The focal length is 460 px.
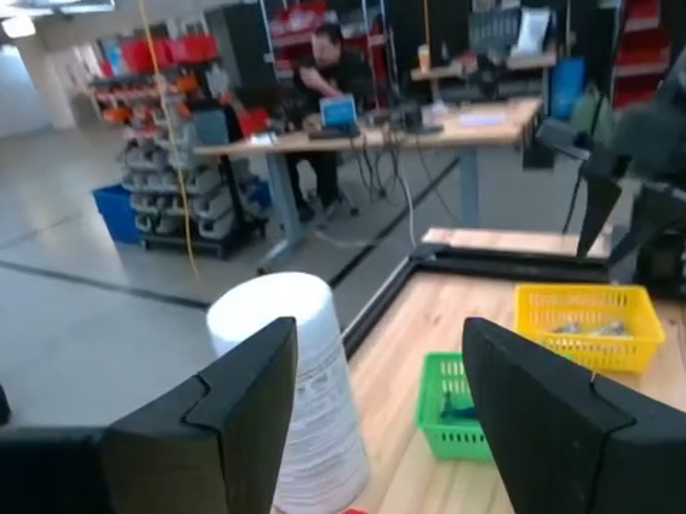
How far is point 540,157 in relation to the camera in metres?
2.170

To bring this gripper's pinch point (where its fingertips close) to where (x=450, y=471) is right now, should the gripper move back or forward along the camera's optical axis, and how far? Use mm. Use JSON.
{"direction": "forward", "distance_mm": 338}

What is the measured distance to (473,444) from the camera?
43.7 cm

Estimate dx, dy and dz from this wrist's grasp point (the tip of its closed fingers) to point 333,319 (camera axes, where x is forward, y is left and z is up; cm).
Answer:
(27.2, 1.7, -3.1)

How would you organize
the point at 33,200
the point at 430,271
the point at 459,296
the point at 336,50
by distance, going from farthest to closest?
the point at 33,200 → the point at 336,50 → the point at 430,271 → the point at 459,296

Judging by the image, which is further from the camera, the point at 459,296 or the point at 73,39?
the point at 73,39

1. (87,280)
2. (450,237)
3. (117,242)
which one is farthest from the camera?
(117,242)

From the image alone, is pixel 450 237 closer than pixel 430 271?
No

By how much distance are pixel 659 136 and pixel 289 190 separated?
2.795m

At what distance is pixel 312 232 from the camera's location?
3304mm

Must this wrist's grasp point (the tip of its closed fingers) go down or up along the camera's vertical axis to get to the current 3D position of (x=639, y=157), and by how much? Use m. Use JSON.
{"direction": "up", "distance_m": 0.097}

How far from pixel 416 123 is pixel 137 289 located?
201.4 cm

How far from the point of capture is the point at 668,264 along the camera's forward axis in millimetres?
618

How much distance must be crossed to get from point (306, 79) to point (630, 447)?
9.842ft

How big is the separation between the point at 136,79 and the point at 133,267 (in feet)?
4.175

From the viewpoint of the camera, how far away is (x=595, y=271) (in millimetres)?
701

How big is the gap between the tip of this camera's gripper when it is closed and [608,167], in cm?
35.2

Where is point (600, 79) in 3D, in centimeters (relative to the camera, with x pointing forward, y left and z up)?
(364.8, -203.9, 140.5)

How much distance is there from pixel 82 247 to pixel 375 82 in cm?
275.7

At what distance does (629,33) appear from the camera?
3519 millimetres

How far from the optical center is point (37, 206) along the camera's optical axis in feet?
16.235

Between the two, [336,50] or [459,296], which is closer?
[459,296]

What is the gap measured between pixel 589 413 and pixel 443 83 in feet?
14.402

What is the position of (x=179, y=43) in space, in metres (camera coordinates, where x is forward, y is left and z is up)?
(2.628, 0.932, 1.216)

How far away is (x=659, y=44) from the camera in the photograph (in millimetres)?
3487

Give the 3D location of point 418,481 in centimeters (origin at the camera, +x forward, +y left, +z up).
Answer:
(44.4, -7.3, -21.8)

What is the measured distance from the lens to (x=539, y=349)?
0.279ft
